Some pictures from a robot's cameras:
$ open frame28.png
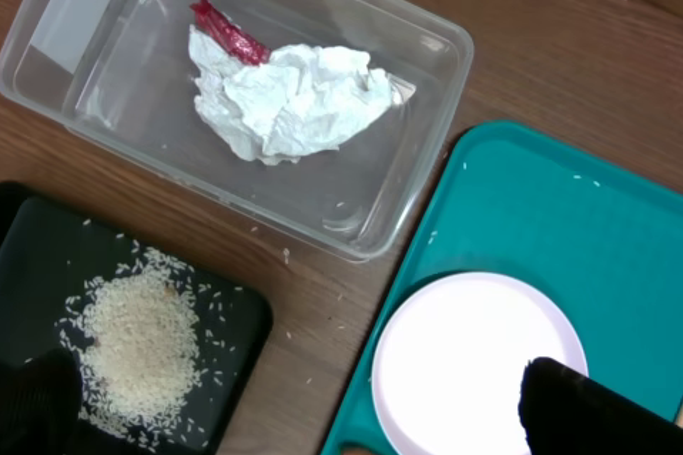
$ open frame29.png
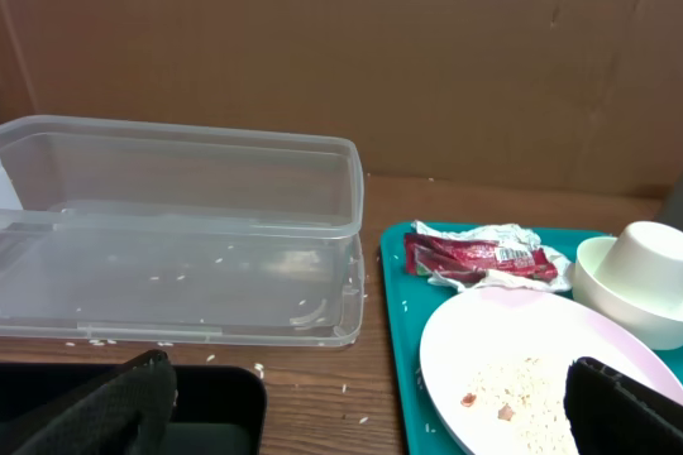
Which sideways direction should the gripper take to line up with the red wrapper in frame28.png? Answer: left
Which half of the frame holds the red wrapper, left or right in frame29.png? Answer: right
